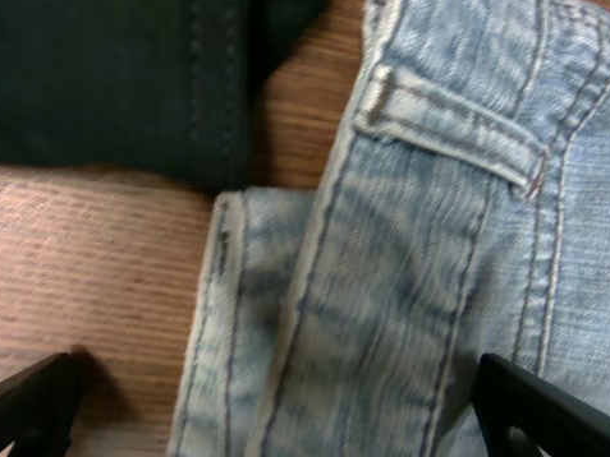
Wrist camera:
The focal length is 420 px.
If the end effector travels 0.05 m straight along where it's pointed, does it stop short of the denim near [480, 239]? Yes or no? no
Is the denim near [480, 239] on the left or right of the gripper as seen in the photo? right
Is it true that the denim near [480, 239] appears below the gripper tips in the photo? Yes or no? no
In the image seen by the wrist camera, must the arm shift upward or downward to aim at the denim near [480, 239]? up
